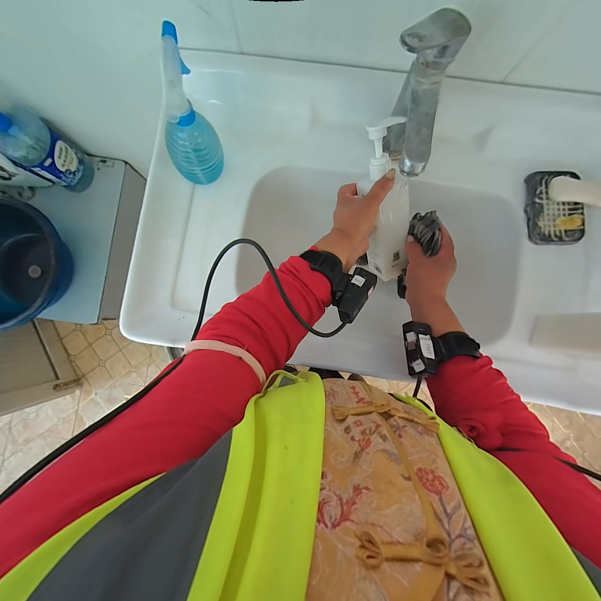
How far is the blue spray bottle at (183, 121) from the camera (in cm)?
36.1
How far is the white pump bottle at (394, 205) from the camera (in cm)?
40.9
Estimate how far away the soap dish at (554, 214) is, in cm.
42.1
